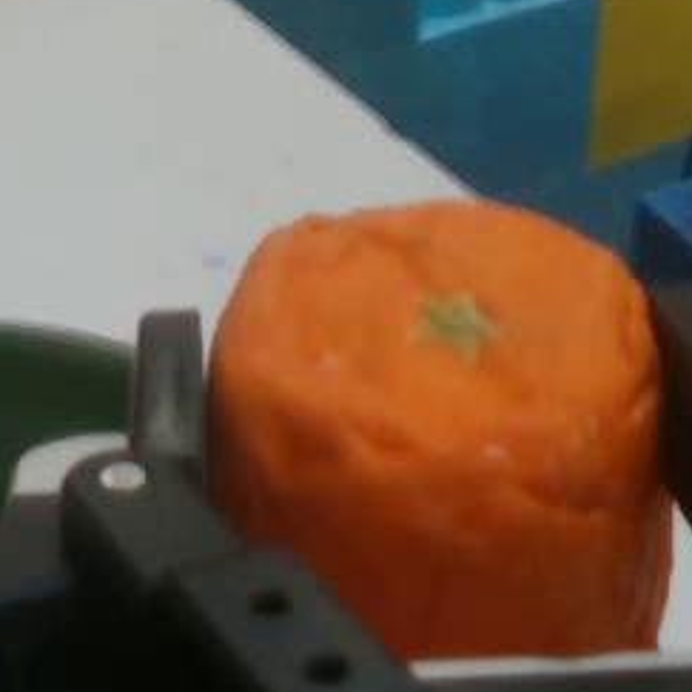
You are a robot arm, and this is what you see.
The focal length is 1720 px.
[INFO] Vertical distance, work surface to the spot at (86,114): 0 centimeters
